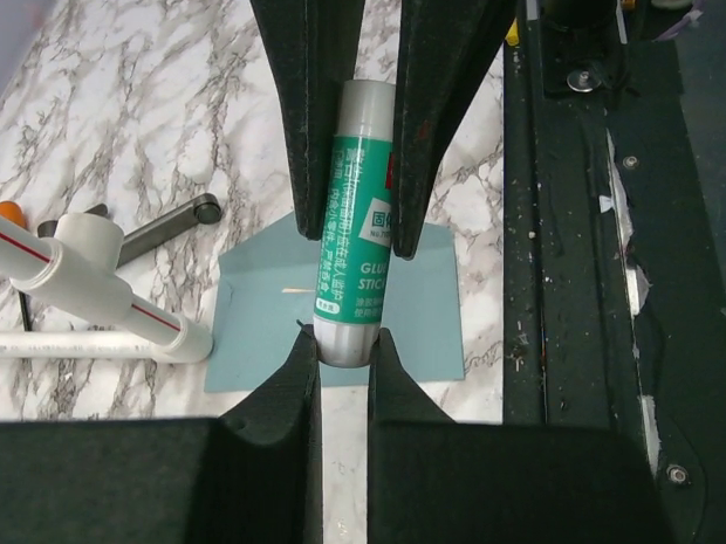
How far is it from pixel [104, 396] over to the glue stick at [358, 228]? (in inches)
15.8 inches.

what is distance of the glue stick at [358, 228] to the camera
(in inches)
4.5 inches.

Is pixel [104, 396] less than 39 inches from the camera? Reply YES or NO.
YES.

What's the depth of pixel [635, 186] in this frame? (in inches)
14.5 inches.

